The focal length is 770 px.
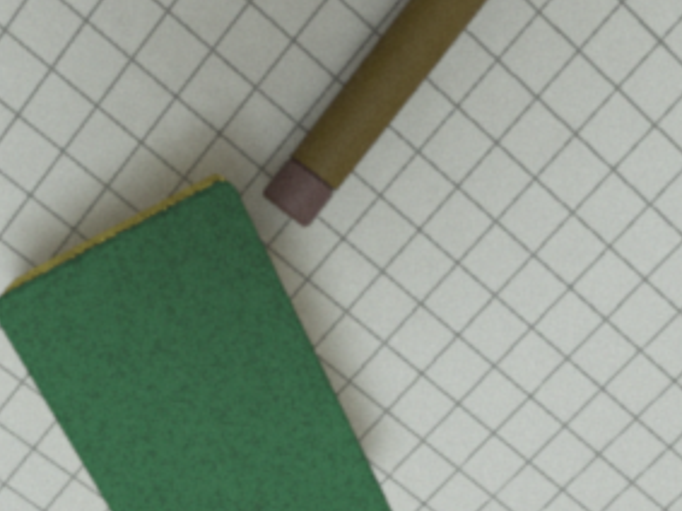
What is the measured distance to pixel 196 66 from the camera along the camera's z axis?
192mm

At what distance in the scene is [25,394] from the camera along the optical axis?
193 mm

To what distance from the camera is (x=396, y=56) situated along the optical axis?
189 millimetres

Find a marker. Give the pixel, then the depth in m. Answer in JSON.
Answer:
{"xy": [437, 15], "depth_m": 0.189}

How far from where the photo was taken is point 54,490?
200 millimetres

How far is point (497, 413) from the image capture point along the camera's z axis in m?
0.226

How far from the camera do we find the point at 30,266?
18.9cm

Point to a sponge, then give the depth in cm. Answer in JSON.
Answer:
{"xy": [193, 398], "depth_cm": 17.7}
